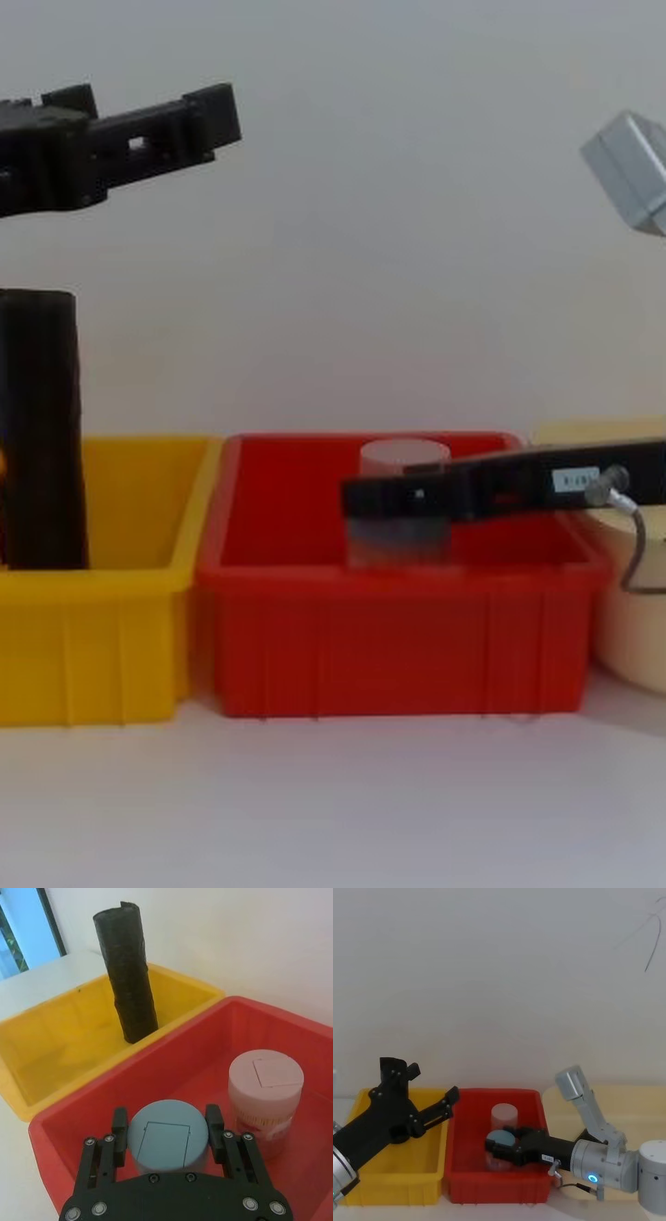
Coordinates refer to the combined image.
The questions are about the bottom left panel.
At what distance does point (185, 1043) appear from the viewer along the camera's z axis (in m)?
0.270

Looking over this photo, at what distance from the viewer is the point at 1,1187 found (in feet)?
0.789

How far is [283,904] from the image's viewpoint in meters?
0.282

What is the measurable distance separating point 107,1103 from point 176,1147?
0.091 m

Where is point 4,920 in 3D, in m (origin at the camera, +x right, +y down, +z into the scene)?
(-0.705, -0.582, 1.146)

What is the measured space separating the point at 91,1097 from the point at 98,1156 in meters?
0.083

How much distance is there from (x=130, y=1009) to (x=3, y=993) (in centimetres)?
35.9

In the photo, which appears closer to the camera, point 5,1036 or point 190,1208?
point 190,1208

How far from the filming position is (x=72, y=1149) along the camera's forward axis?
0.730 ft

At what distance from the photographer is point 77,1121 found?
22.0 centimetres

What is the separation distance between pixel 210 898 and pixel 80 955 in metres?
0.383

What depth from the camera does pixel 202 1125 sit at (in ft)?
0.560

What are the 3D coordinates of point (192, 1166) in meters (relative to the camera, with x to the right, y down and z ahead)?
(0.015, 0.065, 0.159)

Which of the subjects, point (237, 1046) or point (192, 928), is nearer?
point (237, 1046)

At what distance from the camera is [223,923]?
344mm

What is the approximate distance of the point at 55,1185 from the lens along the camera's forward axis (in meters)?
0.163

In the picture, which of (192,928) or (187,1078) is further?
(192,928)
